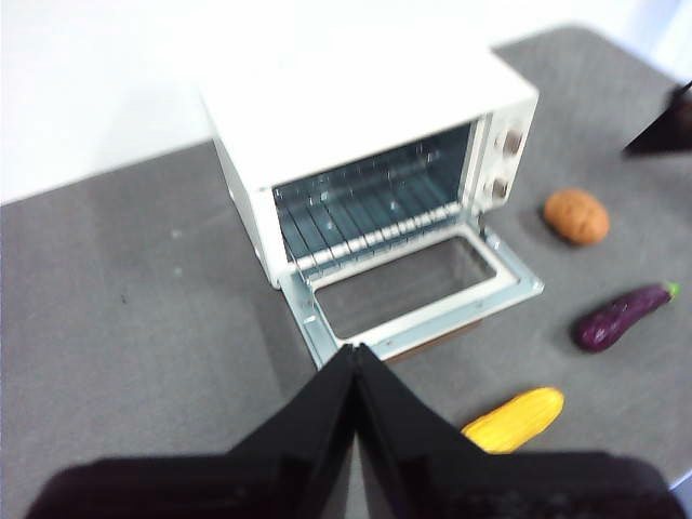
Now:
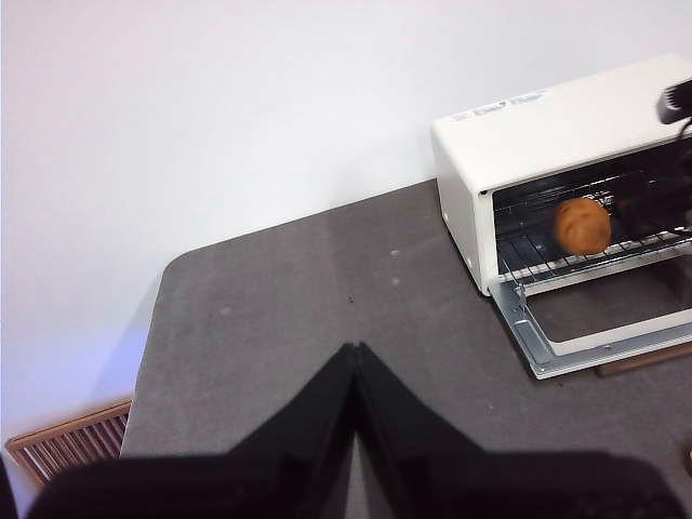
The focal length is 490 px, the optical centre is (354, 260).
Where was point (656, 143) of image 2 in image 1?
[430, 136]
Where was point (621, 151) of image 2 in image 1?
[397, 146]
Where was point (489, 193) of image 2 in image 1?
[268, 190]
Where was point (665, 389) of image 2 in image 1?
[438, 372]
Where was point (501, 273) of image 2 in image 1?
[290, 263]
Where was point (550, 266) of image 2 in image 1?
[338, 253]
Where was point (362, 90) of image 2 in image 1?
[114, 32]
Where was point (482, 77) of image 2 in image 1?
[263, 25]
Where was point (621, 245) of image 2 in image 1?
[399, 230]
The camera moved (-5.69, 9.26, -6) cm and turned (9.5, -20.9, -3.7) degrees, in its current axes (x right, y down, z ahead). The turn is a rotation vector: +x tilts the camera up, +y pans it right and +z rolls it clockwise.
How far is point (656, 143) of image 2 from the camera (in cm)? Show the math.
Match in image 1: (430, 136)
Lens distortion: small
With the camera's turn undone = (430, 136) rotated by (-9.5, 20.9, 3.7) degrees = (635, 221)
Disparity in y = 221 - 143 = 78 px
Pixels from centre = 221 - 260 = -39 px
Depth = (focal length · move down - pixels from centre · move ahead) / disparity = (490 · 9.26 - (-39) · (-6)) / 78 = (4537.4 - 234) / 78 = 4303.4 / 78 = 55.2 cm
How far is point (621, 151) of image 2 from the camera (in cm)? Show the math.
Match in image 1: (397, 146)
Lens distortion: small
With the camera's turn undone = (397, 146) rotated by (-9.5, 20.9, 3.7) degrees = (594, 232)
Disparity in y = 232 - 151 = 81 px
Pixels from centre = 232 - 260 = -28 px
Depth = (focal length · move down - pixels from centre · move ahead) / disparity = (490 · 9.26 - (-28) · (-6)) / 81 = (4537.4 - 168) / 81 = 4369.4 / 81 = 53.9 cm
